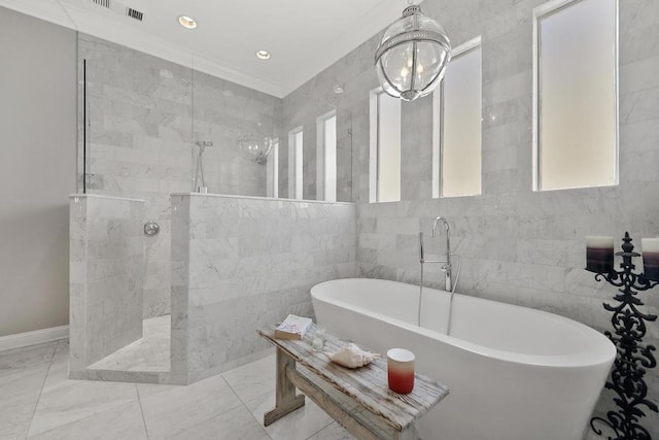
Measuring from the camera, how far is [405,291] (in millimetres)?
2348

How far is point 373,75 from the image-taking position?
2.96 m

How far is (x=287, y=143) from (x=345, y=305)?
1.85 meters

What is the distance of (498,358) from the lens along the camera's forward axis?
114 cm

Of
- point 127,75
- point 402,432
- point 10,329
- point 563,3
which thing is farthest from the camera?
point 127,75

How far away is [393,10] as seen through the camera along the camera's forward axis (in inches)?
105

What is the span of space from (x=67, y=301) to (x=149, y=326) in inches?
31.6

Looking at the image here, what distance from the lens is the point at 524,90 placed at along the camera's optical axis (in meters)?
1.92

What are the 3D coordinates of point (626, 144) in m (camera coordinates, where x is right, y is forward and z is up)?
(1.67, 1.53, 0.42)

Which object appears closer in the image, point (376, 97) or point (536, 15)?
point (536, 15)

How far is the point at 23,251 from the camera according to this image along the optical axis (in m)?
2.54

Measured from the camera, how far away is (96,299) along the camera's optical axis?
2156 mm

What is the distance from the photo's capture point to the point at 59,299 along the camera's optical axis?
106 inches

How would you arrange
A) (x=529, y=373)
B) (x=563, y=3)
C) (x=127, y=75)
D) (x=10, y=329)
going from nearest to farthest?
1. (x=529, y=373)
2. (x=563, y=3)
3. (x=10, y=329)
4. (x=127, y=75)

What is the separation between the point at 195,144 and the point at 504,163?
2.75 m

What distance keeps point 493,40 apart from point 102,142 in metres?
3.79

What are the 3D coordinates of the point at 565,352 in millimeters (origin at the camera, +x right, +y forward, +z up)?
(1273, 1467, -716)

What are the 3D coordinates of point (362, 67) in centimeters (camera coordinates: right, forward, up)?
(38, 306, 171)

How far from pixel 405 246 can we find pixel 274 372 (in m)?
1.58

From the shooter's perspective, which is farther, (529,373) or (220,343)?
(220,343)

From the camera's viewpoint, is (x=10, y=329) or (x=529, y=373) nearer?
(x=529, y=373)

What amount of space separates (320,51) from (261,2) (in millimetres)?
916

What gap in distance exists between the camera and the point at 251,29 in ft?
9.86
